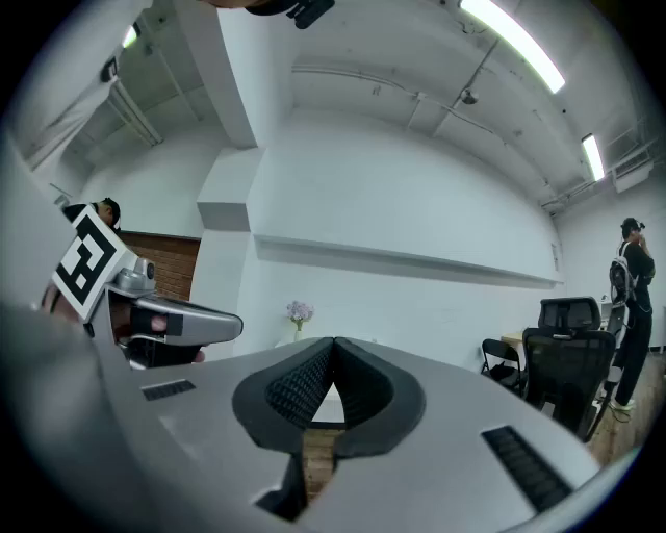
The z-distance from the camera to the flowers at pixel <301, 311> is 88 cm.
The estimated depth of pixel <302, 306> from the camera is 92 cm.
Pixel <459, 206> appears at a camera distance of 125 cm.
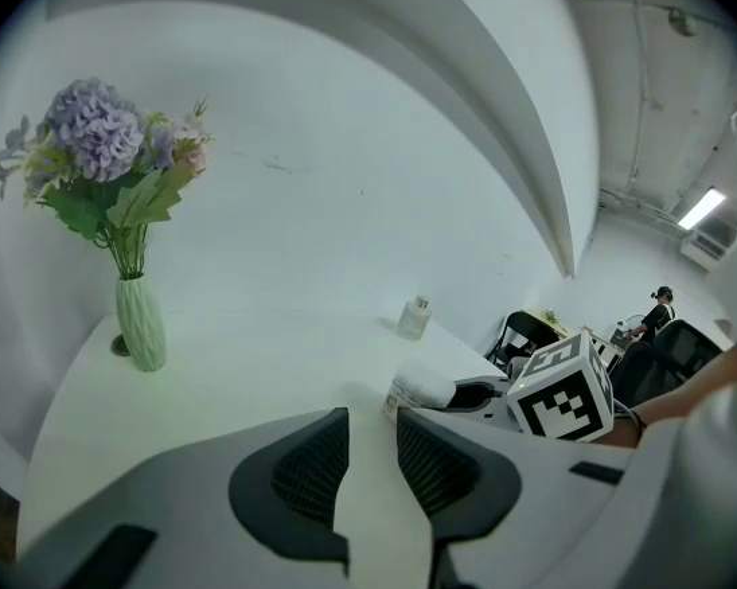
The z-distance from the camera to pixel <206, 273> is 31 cm.
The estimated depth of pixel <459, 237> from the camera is 65 cm.
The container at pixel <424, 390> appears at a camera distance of 22 cm.
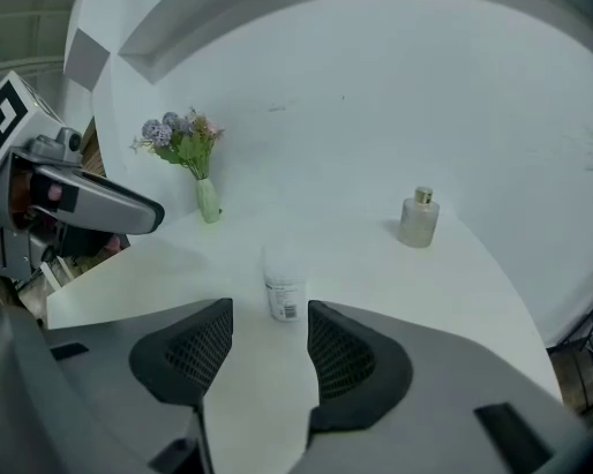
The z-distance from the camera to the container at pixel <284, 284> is 17 cm.
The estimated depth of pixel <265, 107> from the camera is 40 cm.
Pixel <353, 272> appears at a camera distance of 27 cm.
